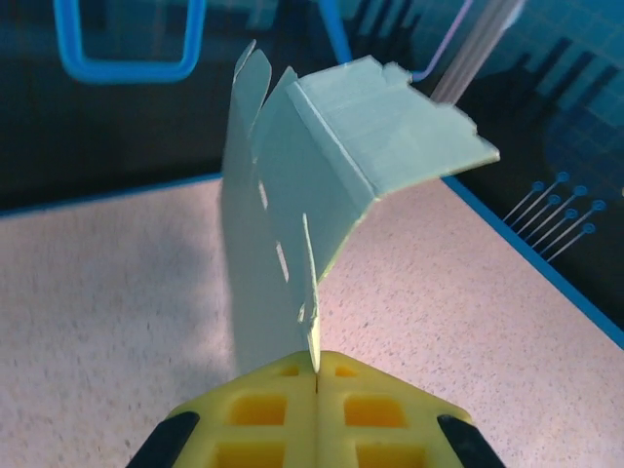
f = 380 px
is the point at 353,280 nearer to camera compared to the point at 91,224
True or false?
False
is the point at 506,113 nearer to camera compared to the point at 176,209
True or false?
False
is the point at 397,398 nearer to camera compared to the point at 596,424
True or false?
True
